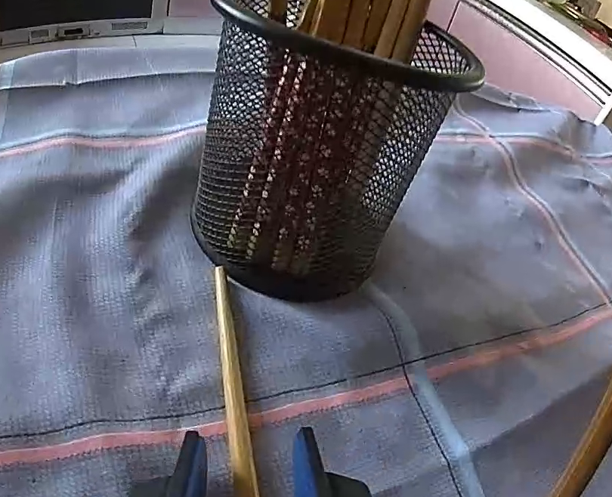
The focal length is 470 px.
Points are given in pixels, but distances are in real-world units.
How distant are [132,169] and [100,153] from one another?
2.0 centimetres

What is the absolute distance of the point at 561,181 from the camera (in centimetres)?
32.9

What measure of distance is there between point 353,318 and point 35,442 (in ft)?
0.391

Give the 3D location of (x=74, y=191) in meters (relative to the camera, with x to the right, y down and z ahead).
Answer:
(-0.097, -0.027, 0.180)

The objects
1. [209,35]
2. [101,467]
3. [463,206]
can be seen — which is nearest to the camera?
[101,467]

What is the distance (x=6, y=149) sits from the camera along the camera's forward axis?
0.187 meters

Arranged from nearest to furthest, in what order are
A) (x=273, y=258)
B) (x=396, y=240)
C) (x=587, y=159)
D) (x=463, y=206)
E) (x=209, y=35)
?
(x=273, y=258) → (x=396, y=240) → (x=463, y=206) → (x=587, y=159) → (x=209, y=35)

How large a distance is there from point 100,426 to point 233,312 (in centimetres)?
6.2

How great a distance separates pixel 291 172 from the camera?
0.463ft

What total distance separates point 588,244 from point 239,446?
27.4 cm

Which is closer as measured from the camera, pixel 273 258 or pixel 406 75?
pixel 406 75

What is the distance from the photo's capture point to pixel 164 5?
1.997 meters

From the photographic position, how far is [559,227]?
0.277m

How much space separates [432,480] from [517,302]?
107mm

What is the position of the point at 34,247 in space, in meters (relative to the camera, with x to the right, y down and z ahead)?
(-0.102, -0.004, 0.155)

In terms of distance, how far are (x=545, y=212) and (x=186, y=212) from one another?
230 millimetres

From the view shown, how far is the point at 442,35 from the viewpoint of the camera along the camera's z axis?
15.9 cm

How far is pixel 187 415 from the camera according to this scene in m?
0.129

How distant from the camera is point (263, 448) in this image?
12.9 centimetres

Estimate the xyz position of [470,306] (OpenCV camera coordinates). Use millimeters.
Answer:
(73, 23, 197)

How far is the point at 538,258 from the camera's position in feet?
0.800

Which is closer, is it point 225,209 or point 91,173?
point 225,209

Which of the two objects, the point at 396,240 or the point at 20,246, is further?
the point at 396,240
